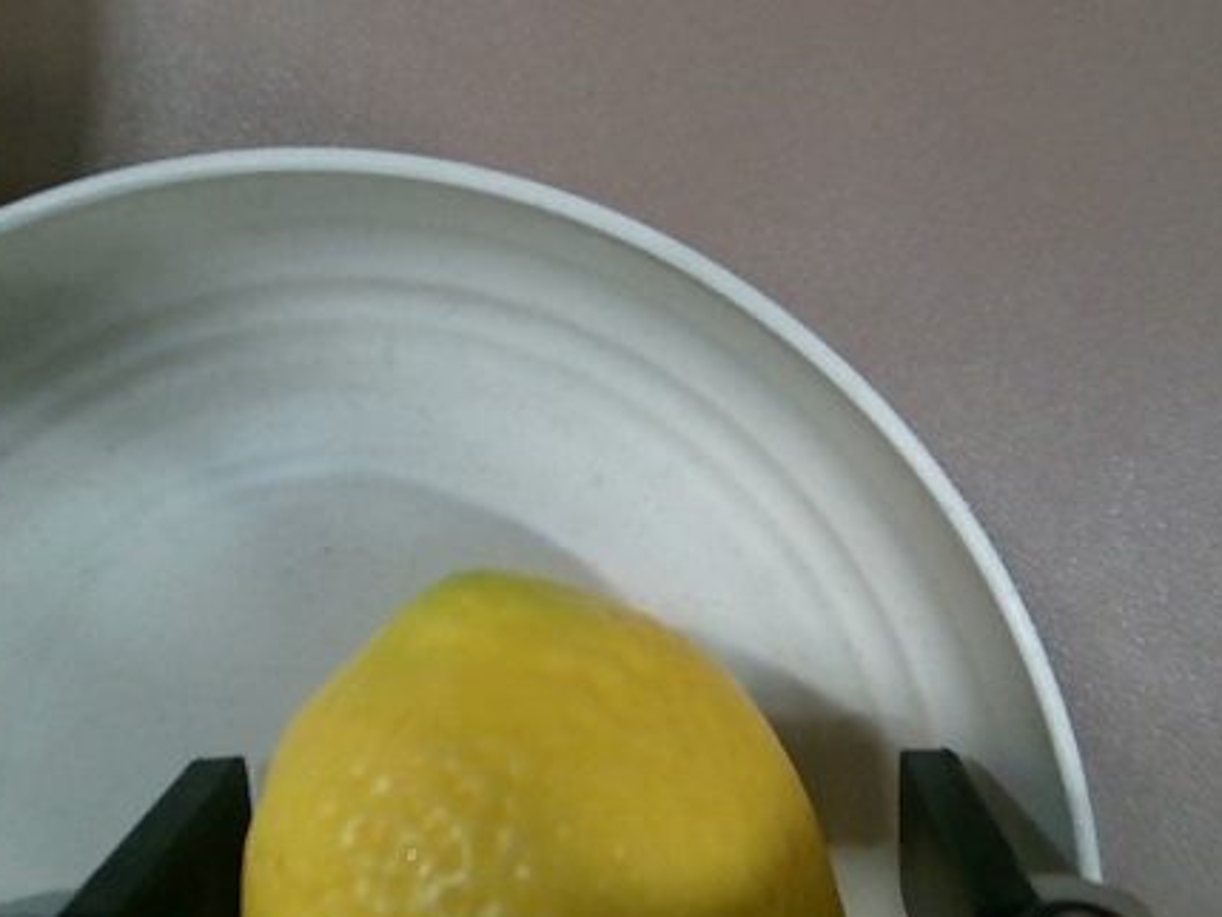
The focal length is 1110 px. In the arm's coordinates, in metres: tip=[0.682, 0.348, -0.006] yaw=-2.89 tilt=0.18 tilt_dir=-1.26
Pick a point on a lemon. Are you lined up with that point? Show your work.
Lemon: pixel (534, 827)
Where the gripper would land: (577, 770)
Error right in the image: about 0.001 m
Error up in the image: about 0.014 m (measured parallel to the ground, though from here the point appears below the landing spot)
Image right, in the arm's axes = (cos(yaw), sin(yaw)) = (cos(-2.89), sin(-2.89)) = (-0.969, -0.249)
Image up, in the arm's axes = (-sin(yaw), cos(yaw)) = (0.249, -0.969)
Move = error right * image right + error up * image up = 0.001 * (-0.969, -0.249) + 0.014 * (0.249, -0.969) = (0.003, -0.014) m
Goal = tip + move = (0.682, 0.348) + (0.003, -0.014) = (0.685, 0.334) m
Length of the move = sqrt(0.003^2 + (-0.014)^2) = 0.014 m
Lined up (within 0.02 m)? 0.014 < 0.02, so yes
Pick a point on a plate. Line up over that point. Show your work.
Plate: pixel (84, 485)
Where the gripper would land: (577, 770)
Error right in the image: about -0.068 m
Error up in the image: about 0.043 m
Image right, in the arm's axes = (cos(yaw), sin(yaw)) = (cos(-2.89), sin(-2.89)) = (-0.969, -0.249)
Image up, in the arm's axes = (-sin(yaw), cos(yaw)) = (0.249, -0.969)
Move = error right * image right + error up * image up = -0.068 * (-0.969, -0.249) + 0.043 * (0.249, -0.969) = (0.077, -0.025) m
Goal = tip + move = (0.682, 0.348) + (0.077, -0.025) = (0.759, 0.323) m
Length of the move = sqrt(0.077^2 + (-0.025)^2) = 0.081 m
Lined up before moving (within 0.02 m)? 0.081 >= 0.02, so no
